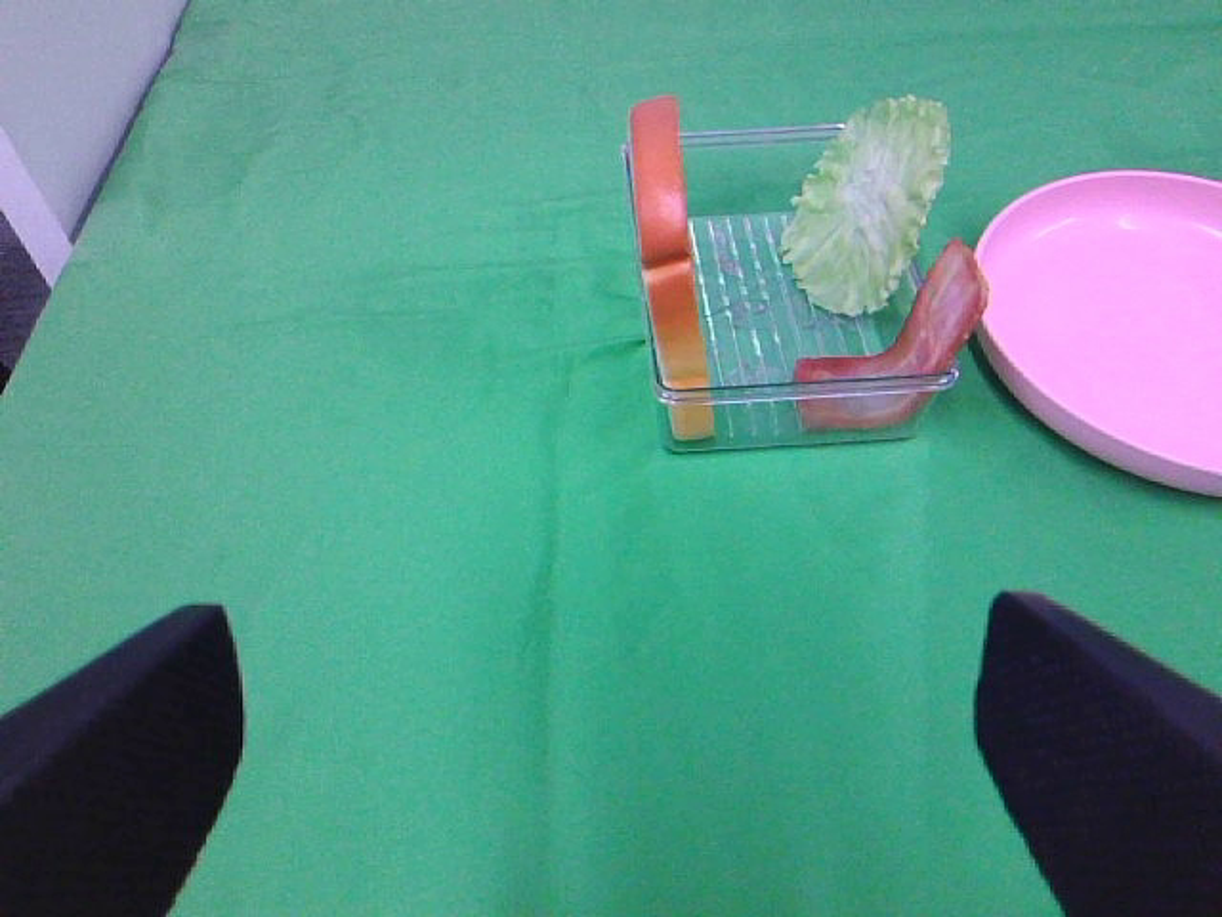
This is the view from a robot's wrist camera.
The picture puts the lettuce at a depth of 49.8 cm.
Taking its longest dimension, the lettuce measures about 10.8 cm.
